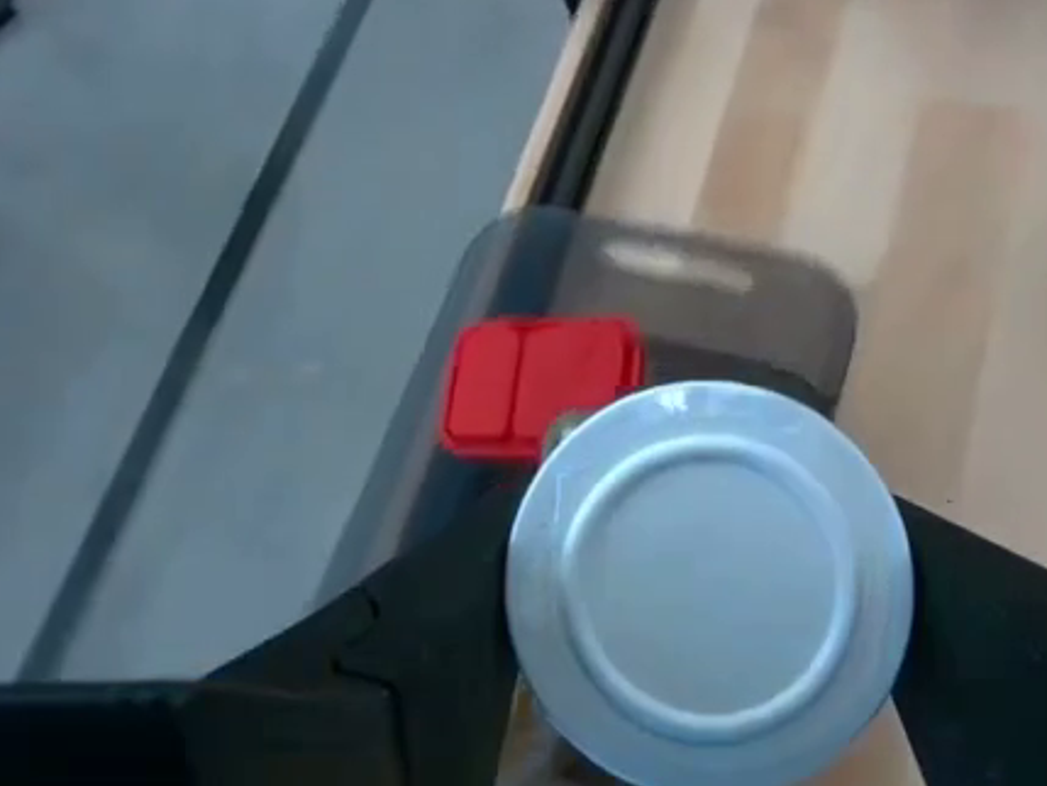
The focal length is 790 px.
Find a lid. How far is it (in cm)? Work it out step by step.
Pixel: (708, 577)
Edge pixels: (506, 591), (913, 591)
Size in pixels = 913 - 506 = 407 px
True size: about 4.5 cm
Distance from the camera = focal length * true size / size in pixels = 790 * 4.5 / 407 = 8.7 cm
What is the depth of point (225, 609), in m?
1.341
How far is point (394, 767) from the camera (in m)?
0.061
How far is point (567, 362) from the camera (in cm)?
25.4
